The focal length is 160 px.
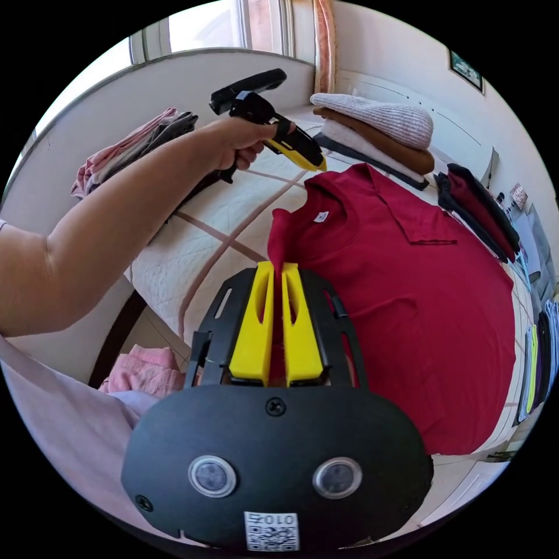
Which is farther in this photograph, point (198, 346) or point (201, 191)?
point (201, 191)

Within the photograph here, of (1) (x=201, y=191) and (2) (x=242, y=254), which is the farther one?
(1) (x=201, y=191)

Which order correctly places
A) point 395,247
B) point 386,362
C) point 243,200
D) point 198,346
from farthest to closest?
point 243,200
point 395,247
point 386,362
point 198,346

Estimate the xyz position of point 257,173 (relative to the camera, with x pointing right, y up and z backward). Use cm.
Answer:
(-5.7, 27.4, -34.7)

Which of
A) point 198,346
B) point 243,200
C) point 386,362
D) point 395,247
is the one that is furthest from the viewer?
point 243,200

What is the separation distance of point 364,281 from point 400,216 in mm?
193

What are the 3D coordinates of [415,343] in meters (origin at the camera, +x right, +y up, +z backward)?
(0.184, -0.081, -0.168)

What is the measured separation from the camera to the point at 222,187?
325 millimetres

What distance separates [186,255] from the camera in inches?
9.62

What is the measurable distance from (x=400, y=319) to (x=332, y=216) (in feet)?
0.65

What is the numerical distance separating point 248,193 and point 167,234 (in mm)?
185

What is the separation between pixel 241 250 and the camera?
0.24m

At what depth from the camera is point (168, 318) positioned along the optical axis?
0.25 meters

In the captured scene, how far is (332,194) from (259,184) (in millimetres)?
157

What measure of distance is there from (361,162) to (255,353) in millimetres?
570

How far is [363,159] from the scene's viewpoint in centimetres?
37.2

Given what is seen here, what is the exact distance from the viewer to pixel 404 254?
226 millimetres

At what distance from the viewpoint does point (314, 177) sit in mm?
298

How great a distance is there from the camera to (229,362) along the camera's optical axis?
0.06 meters

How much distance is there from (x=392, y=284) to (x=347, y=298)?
7.7 cm

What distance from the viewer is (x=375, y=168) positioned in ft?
1.20

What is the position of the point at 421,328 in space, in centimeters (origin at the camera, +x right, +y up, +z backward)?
(20.1, -6.2, -17.5)

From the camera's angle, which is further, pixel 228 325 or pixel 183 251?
pixel 183 251
